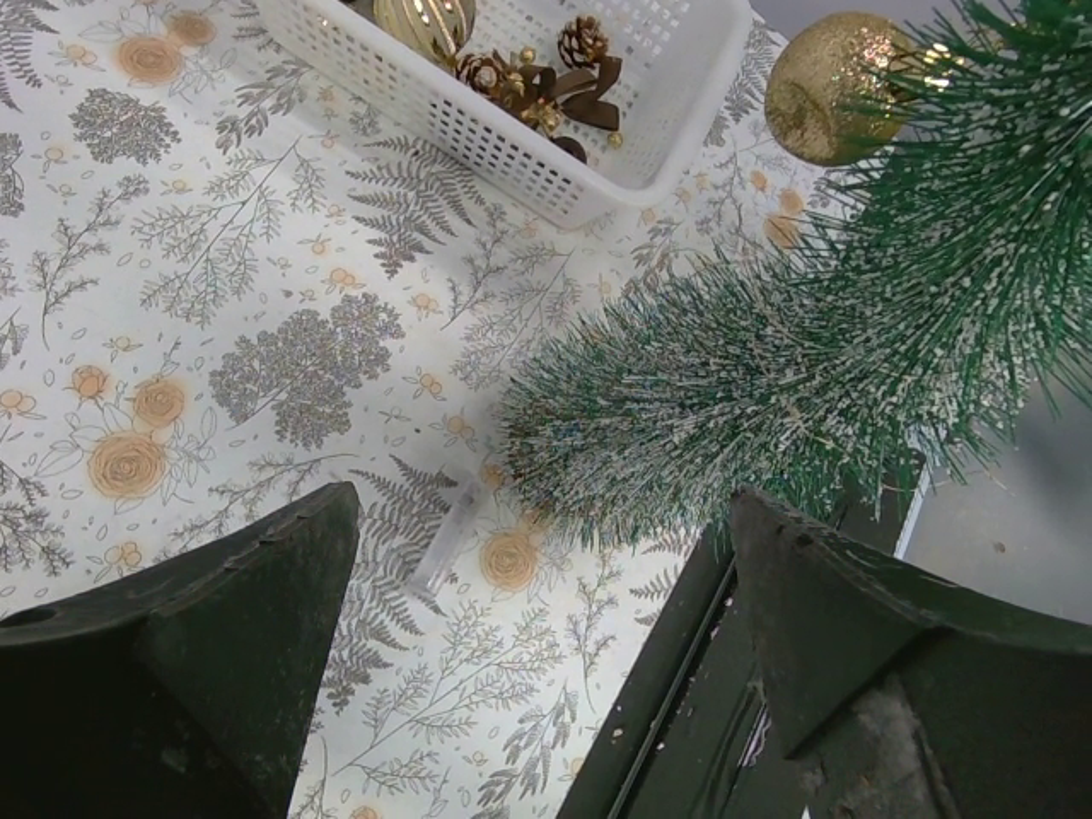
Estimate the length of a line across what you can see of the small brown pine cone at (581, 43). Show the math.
Real size ≈ 4.1 cm
Opposite edges: (561, 54), (603, 32)
Apparent size = √((603 - 561)² + (54 - 32)²) = 47 px
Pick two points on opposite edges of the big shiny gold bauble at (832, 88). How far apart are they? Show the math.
Real size ≈ 3.0 cm
Opposite edges: (769, 81), (893, 95)
Apparent size = √((893 - 769)² + (95 - 81)²) = 125 px
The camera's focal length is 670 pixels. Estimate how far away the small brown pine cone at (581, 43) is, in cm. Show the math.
Distance from the camera = focal length · real size / apparent size = 670 · 4.1 / 47 = 58.4 cm
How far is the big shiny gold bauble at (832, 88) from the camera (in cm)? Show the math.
Distance from the camera = focal length · real size / apparent size = 670 · 3.0 / 125 = 16.1 cm
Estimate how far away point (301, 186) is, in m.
0.47
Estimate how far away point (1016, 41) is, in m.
0.12
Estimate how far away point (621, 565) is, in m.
0.47
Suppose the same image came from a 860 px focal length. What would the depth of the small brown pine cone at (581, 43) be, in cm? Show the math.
Distance from the camera = focal length · real size / apparent size = 860 · 4.1 / 47 = 75.0 cm
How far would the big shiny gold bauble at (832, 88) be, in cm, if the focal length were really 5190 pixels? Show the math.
Distance from the camera = focal length · real size / apparent size = 5190 · 3.0 / 125 = 124.6 cm
